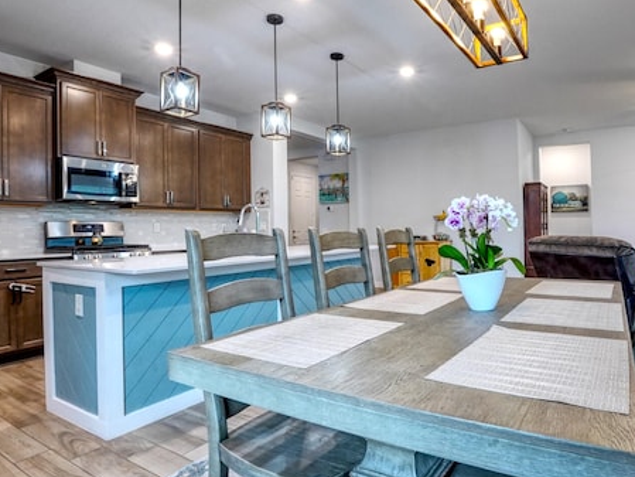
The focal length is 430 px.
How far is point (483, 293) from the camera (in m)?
1.445
